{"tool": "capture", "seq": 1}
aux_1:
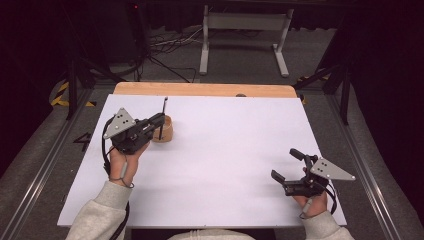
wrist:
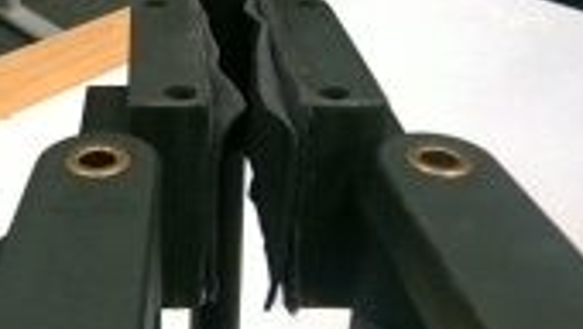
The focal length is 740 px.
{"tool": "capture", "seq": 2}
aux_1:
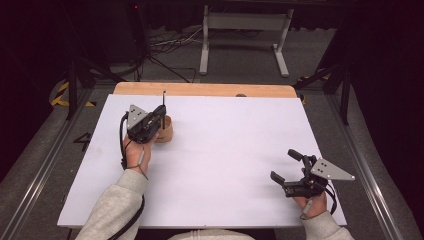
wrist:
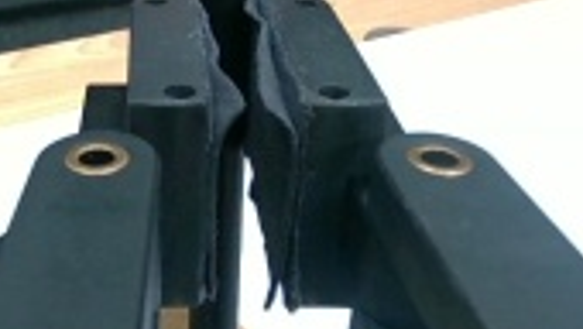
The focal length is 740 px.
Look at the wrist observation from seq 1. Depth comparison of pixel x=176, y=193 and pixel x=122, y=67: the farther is pixel x=122, y=67.
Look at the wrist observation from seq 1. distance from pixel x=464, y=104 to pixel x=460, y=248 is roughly 16.9 inches
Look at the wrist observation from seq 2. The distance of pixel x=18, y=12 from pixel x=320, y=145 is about 77.2 inches.
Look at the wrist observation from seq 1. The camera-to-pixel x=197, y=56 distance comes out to 3.5 inches.
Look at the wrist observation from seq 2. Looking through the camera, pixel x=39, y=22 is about 72.1 inches away.
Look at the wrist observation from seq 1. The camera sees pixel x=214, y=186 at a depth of 3.4 inches.
